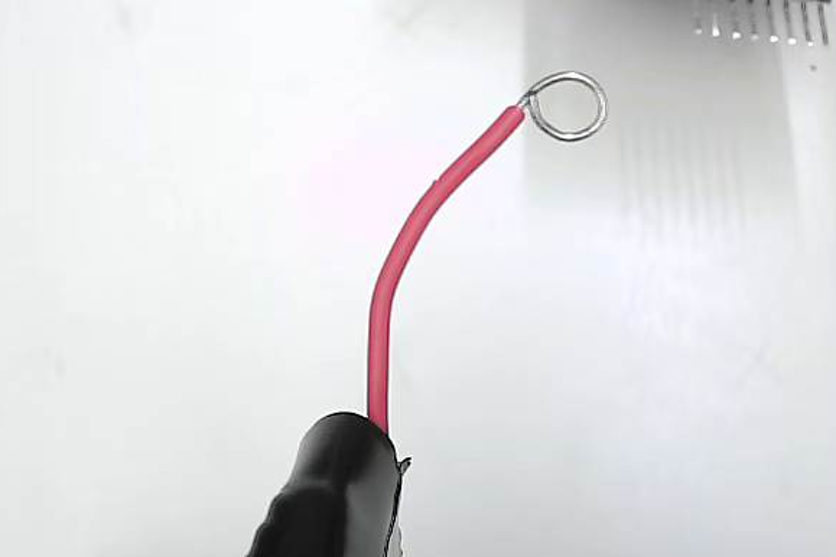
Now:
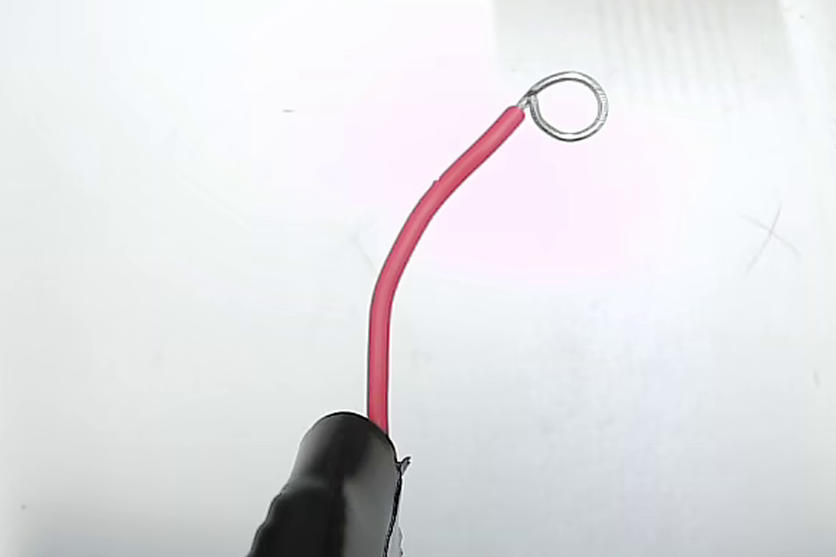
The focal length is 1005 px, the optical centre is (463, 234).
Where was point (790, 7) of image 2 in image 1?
[800, 134]
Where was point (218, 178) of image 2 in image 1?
[272, 296]
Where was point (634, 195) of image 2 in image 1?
[638, 325]
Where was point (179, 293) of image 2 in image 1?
[239, 401]
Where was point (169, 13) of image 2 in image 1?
[225, 127]
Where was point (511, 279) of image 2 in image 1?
[525, 400]
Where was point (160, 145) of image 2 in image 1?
[220, 261]
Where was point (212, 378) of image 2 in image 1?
[268, 477]
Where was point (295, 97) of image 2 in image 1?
[340, 221]
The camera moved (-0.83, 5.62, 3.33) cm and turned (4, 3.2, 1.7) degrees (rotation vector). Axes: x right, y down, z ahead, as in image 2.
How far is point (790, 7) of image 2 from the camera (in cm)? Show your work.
Same point in image 1: (800, 134)
Lens distortion: too large to triangulate
Depth: about 28.9 cm
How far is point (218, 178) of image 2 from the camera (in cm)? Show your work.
Same point in image 1: (272, 296)
Lens distortion: small
Without the rotation = (272, 296) rotated by (-4, -3.2, -1.7) degrees = (215, 375)
Parallax in y = 375 - 178 = 197 px
Pixels from centre = 375 - 234 = 141 px
Depth = (focal length * move down - pixels from centre * move ahead) / parallax = (1005 * 5.62 - 141 * 3.33) / 197 = (5648.1 - 469.53) / 197 = 5178.57 / 197 = 26.3 cm
